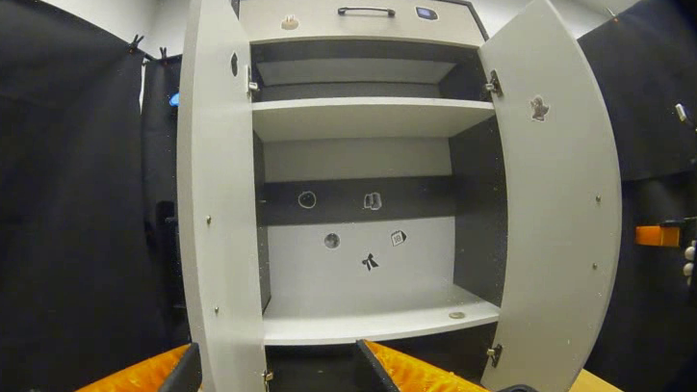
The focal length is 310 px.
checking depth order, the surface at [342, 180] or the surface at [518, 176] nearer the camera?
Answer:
The surface at [518, 176].
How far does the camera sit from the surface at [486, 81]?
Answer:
Around 54.4 centimetres.
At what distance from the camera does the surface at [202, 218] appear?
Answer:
Around 24.4 centimetres.
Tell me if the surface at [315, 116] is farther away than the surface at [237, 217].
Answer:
Yes.
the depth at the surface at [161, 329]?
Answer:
Around 94.4 centimetres.
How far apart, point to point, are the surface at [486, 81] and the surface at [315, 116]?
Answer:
Around 35.7 centimetres.
